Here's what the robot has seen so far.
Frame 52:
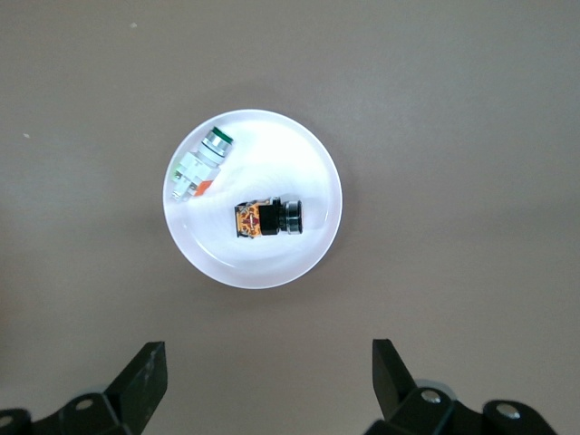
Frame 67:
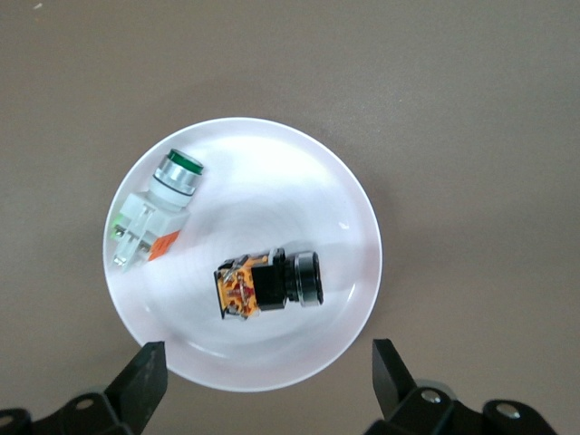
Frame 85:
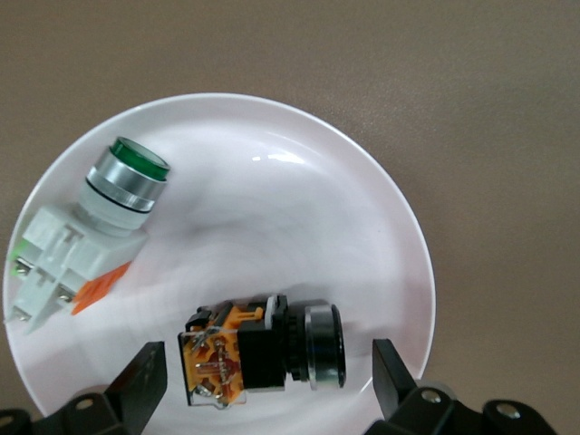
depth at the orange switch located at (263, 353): 141 millimeters
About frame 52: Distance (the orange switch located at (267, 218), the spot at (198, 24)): 207 millimeters
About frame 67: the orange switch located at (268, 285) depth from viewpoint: 220 millimeters
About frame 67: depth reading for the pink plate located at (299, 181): 235 millimeters
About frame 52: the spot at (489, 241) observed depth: 370 millimeters
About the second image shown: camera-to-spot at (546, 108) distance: 227 millimeters
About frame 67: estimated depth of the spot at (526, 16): 220 millimeters
